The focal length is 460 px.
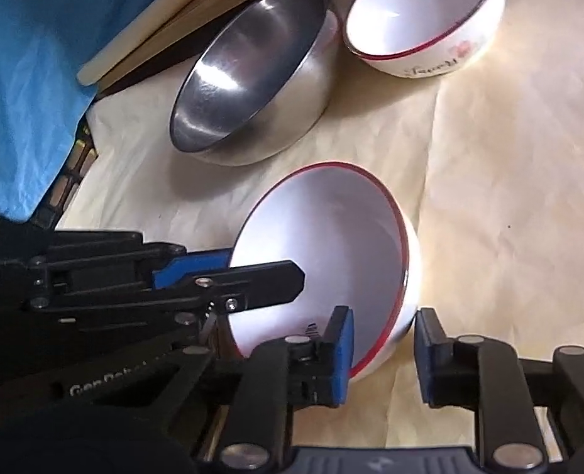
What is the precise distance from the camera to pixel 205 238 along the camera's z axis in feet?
0.952

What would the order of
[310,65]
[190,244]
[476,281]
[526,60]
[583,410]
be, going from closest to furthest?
[583,410], [476,281], [526,60], [310,65], [190,244]

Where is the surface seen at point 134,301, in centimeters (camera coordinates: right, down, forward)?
(-5.4, 2.2, 15.2)

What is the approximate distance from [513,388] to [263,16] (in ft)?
0.889

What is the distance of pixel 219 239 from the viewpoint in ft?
0.918

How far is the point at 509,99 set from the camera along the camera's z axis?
180 millimetres

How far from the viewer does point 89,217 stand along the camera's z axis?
43.6 centimetres

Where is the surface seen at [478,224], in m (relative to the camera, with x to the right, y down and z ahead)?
(0.072, -0.005, 0.169)

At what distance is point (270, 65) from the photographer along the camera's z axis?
279 millimetres

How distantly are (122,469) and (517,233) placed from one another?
15.0 centimetres

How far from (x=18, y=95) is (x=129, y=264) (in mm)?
322

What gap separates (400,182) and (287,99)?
0.220 ft

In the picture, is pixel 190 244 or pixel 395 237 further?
pixel 190 244

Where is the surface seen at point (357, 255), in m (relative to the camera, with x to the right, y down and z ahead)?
(0.023, 0.007, 0.165)

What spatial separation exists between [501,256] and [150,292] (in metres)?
0.127

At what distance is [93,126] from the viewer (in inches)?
18.61

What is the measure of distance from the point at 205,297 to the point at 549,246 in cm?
12.4

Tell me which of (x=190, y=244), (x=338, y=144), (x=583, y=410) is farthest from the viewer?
(x=190, y=244)

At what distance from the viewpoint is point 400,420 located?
0.523 ft

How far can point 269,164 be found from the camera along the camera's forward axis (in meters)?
0.276

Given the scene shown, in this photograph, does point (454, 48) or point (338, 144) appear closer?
point (454, 48)

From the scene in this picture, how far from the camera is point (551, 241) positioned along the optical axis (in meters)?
0.146
